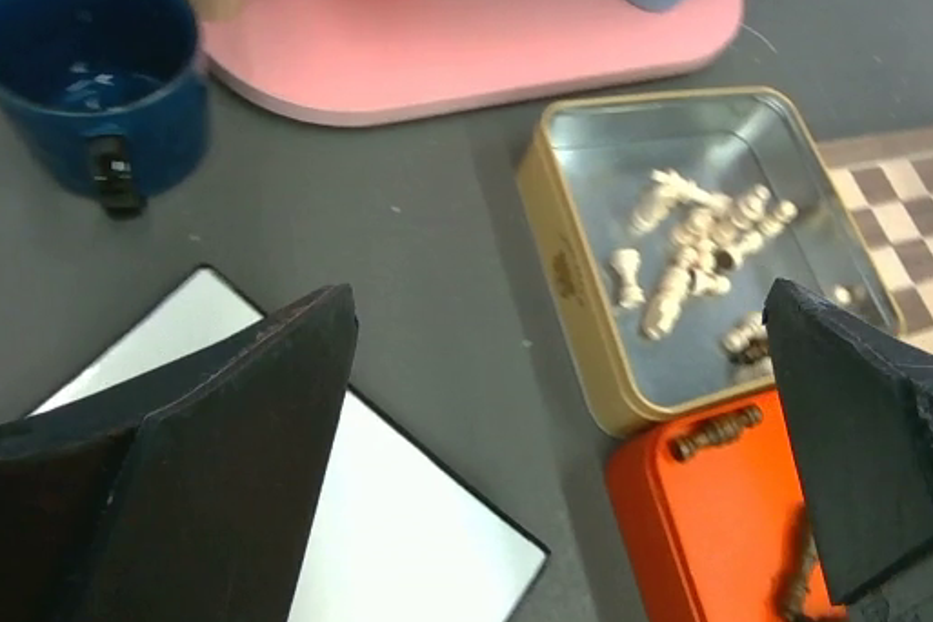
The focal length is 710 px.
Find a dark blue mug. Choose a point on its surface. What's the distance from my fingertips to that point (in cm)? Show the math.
Where the fingertips would meet: at (557, 302), depth ≈ 14.9 cm
Dark blue mug: at (84, 44), depth ≈ 34.9 cm
Ahead = object depth − fingertip depth = 34.9 − 14.9 = 20.0 cm
Right of the fingertips ≈ -23.3 cm
Down from the fingertips ≈ -10.1 cm
Distance = √(ahead² + right² + down²) = √(20.0² + (-23.3)² + (-10.1)²) = 32.3 cm
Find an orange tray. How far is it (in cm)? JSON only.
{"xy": [708, 522], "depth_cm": 37.1}
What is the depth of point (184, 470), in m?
0.084
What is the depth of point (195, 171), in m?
0.379
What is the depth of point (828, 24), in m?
0.617
